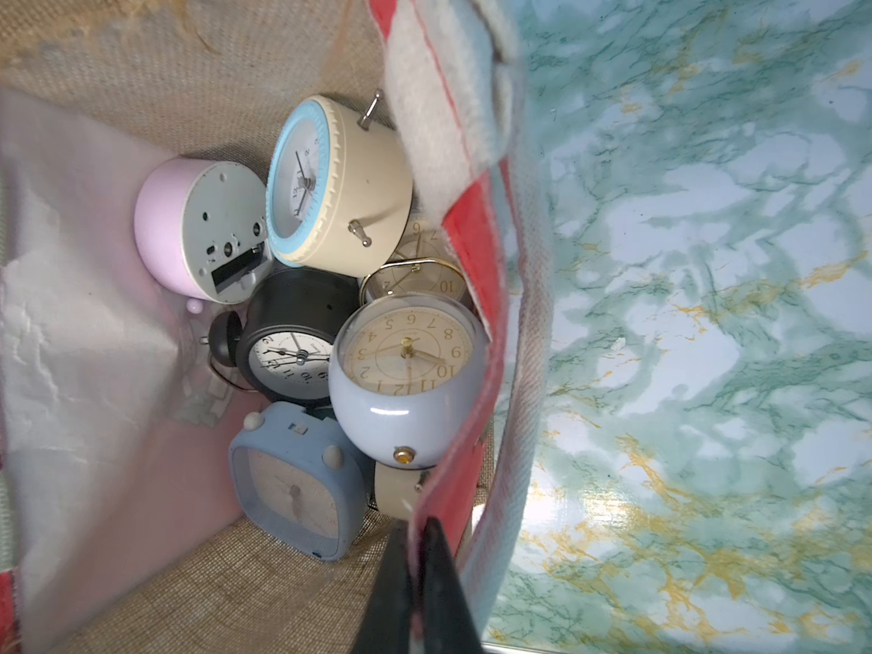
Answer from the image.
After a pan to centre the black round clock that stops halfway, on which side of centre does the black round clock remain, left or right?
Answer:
left
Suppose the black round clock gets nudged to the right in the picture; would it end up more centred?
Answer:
yes
